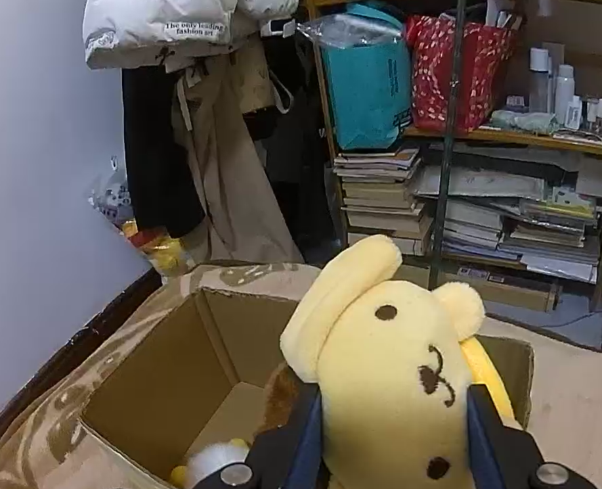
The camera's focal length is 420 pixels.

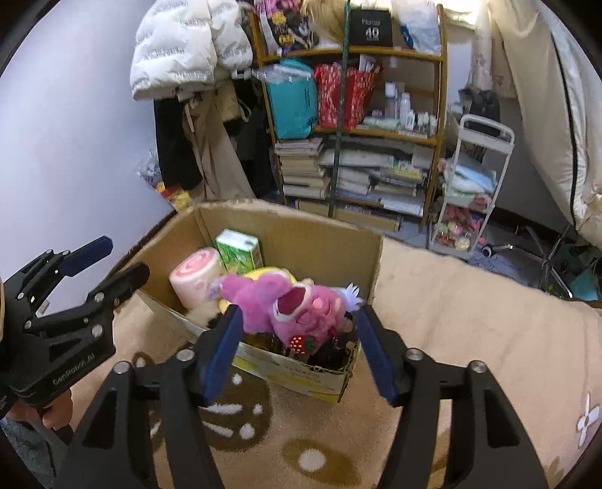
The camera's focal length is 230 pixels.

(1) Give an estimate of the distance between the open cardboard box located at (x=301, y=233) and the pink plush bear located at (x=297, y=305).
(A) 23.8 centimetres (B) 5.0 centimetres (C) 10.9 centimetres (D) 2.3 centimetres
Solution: (C)
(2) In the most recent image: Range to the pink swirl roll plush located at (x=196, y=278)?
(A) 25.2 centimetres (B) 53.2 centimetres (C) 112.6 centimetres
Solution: (A)
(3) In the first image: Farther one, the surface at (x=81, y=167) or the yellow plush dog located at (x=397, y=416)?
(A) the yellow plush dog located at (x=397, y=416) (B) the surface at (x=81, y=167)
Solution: (B)
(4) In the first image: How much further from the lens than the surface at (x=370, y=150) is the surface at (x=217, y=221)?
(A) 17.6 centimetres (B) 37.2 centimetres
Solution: (A)
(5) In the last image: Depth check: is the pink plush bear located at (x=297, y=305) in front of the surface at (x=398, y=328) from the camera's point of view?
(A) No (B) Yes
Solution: (B)
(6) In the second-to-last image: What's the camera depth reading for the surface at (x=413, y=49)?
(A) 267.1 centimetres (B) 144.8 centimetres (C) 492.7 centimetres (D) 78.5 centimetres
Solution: (D)
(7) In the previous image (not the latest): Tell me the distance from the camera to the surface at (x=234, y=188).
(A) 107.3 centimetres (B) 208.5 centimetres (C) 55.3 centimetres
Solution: (A)
